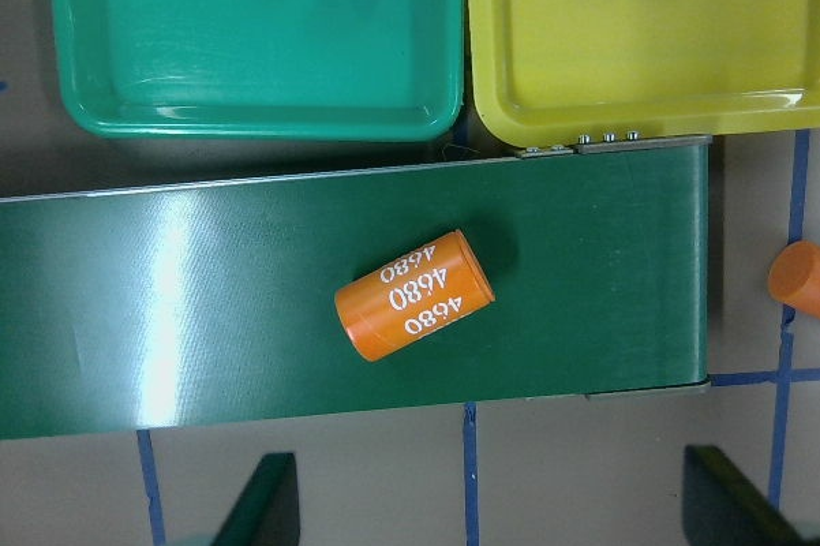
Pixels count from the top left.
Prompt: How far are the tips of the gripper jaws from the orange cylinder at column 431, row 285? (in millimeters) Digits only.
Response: 190

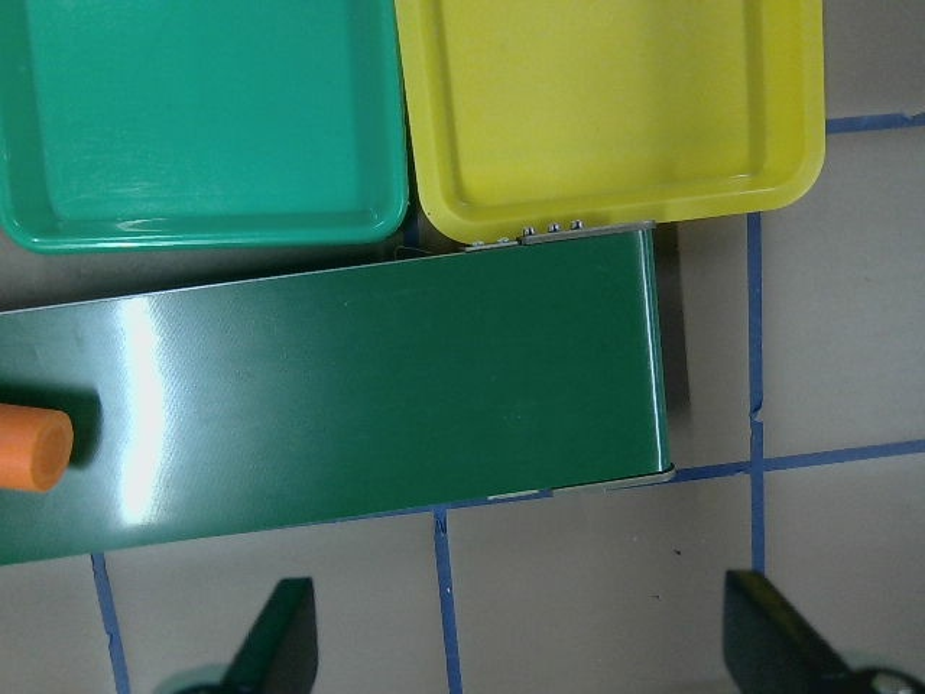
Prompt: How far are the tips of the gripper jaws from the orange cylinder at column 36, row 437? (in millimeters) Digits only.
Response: 316

